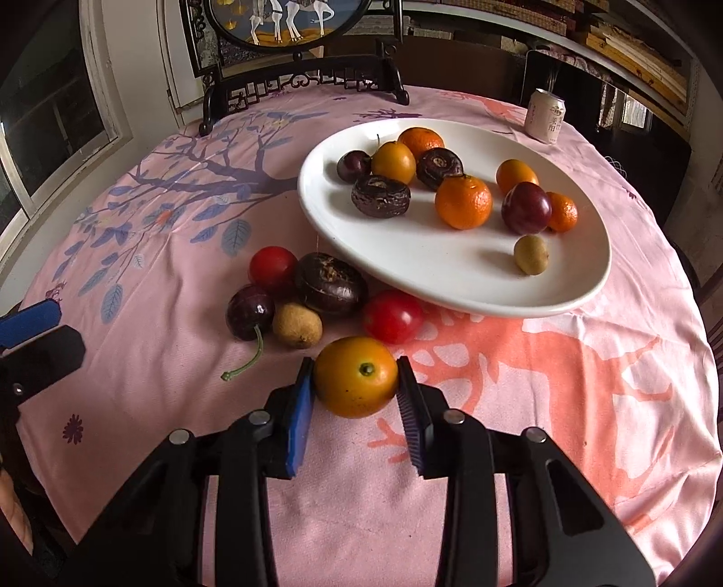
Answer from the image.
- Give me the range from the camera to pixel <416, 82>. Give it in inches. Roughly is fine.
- 35 in.
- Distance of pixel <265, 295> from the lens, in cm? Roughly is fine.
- 14 cm.
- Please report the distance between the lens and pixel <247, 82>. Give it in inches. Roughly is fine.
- 15 in.
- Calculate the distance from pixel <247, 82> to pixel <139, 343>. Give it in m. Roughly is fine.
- 0.51 m.
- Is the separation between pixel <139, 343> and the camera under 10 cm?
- No.
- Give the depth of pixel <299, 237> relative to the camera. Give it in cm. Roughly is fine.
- 20 cm.
